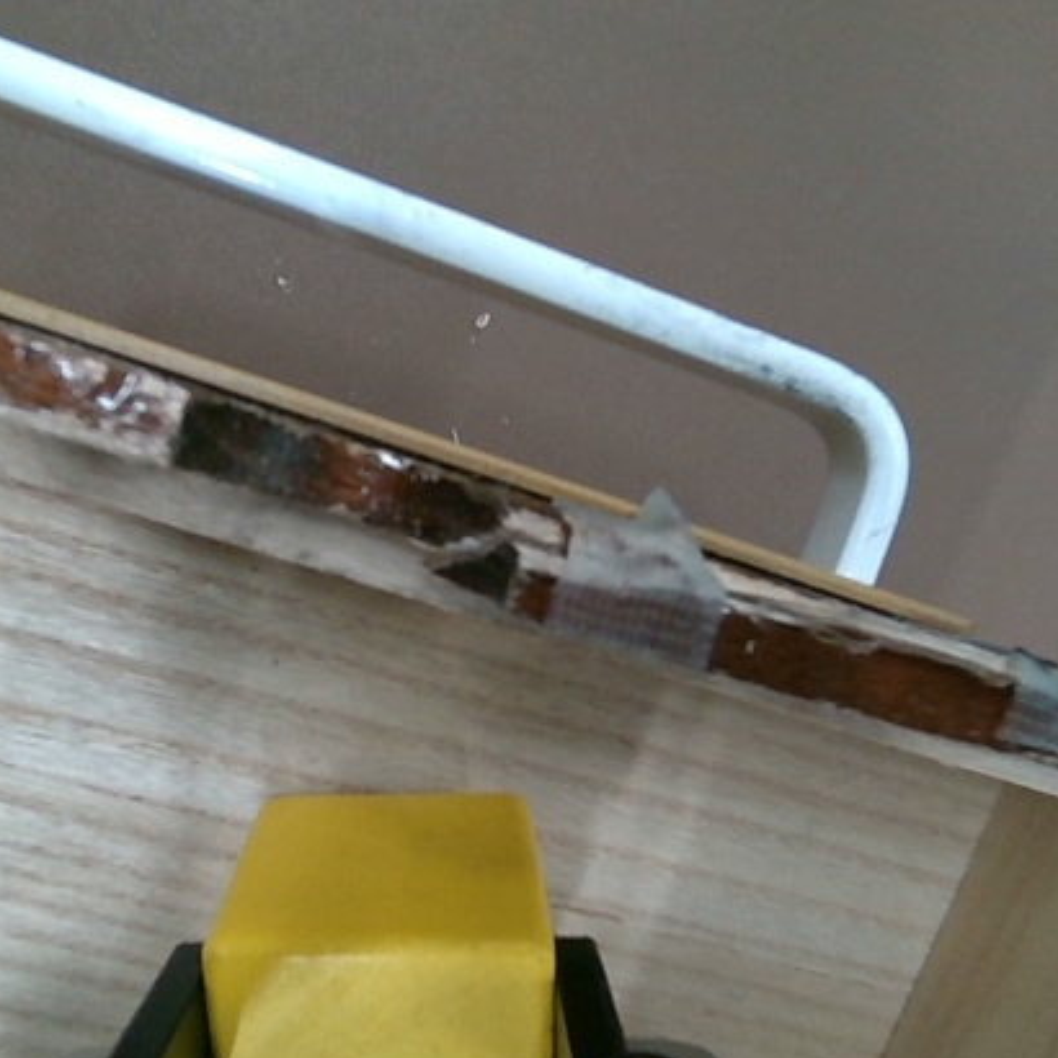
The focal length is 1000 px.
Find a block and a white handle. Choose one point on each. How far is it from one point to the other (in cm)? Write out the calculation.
Block: pixel (378, 1002), depth ~ 13.8 cm
White handle: pixel (367, 220), depth ~ 13.6 cm
Offset across the image ~ 10.7 cm
Depth offset = 13.8 - 13.6 = 0.2 cm
Straight-line distance = sqrt(offset across the image**2 + depth offset**2) = sqrt(10.7**2 + 0.2**2) = 10.7 cm
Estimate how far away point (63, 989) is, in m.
0.179
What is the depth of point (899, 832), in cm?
19.9
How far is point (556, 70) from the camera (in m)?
0.257
